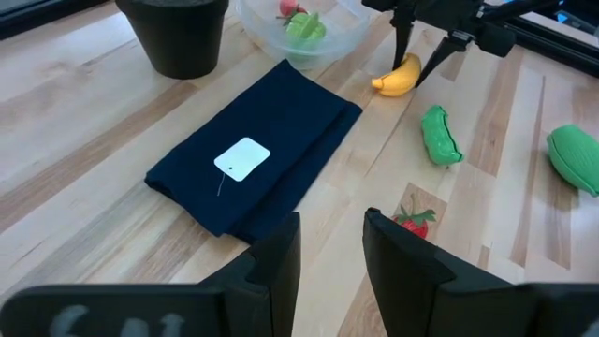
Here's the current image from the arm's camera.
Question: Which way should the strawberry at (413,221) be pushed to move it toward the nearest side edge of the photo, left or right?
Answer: right

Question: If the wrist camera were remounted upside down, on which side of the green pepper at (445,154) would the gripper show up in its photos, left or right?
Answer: right

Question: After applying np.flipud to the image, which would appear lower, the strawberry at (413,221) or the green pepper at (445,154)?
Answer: the green pepper

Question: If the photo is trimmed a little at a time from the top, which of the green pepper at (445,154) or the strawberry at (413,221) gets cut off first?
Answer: the green pepper

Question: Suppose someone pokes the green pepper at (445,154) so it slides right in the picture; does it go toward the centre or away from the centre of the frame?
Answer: away from the centre

